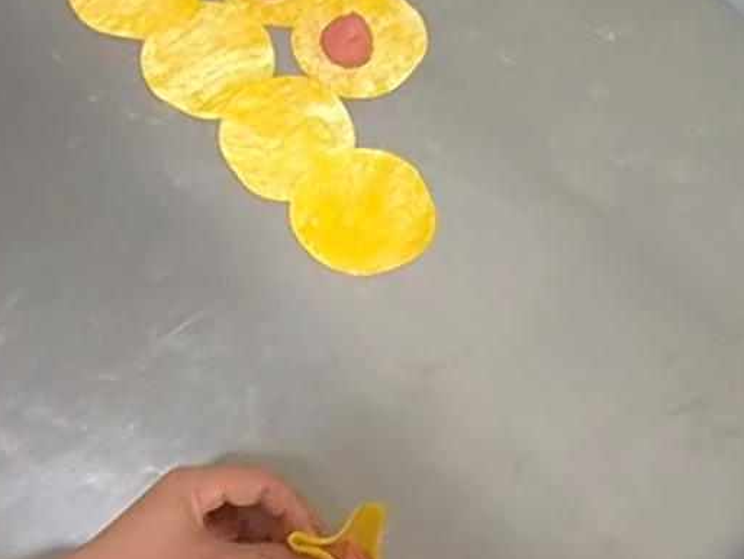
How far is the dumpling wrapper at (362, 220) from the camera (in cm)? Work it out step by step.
Opposite edges: (288, 212), (436, 213)
Physical span ~ 9.1 cm
Span in pixels = sqrt((436 - 288)**2 + (213 - 212)**2) = 148 px
Focal length ~ 910 px
Distance from the camera = focal length * physical span / span in pixels = 910 * 9.1 / 148 = 56.0 cm
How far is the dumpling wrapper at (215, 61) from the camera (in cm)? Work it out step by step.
Opposite edges: (156, 96), (257, 18)
Physical span ~ 8.3 cm
Span in pixels = sqrt((257 - 156)**2 + (96 - 18)**2) = 128 px
Distance from the camera = focal length * physical span / span in pixels = 910 * 8.3 / 128 = 59.0 cm
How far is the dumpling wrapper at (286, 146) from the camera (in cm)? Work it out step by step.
Opposite edges: (235, 175), (331, 92)
Physical span ~ 8.1 cm
Span in pixels = sqrt((331 - 235)**2 + (175 - 92)**2) = 127 px
Distance from the camera = focal length * physical span / span in pixels = 910 * 8.1 / 127 = 58.0 cm
